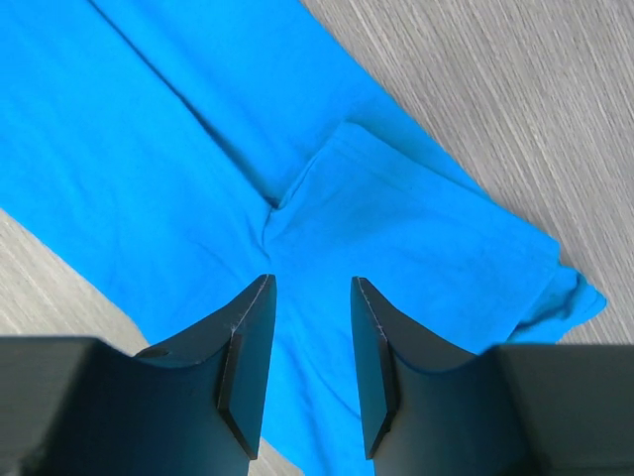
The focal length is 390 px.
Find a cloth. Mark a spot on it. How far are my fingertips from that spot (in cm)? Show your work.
Where the fingertips would meet: at (311, 284), depth ≈ 14.9 cm
Cloth: at (196, 148), depth ≈ 23.4 cm
Ahead = object depth − fingertip depth = 23.4 − 14.9 = 8.5 cm
Right of the fingertips ≈ -7.1 cm
Down from the fingertips ≈ -7.2 cm
Total distance = √(ahead² + right² + down²) = √(8.5² + (-7.1)² + (-7.2)²) = 13.2 cm
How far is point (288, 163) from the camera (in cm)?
23.8
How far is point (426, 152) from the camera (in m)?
0.240
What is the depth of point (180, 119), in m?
0.230
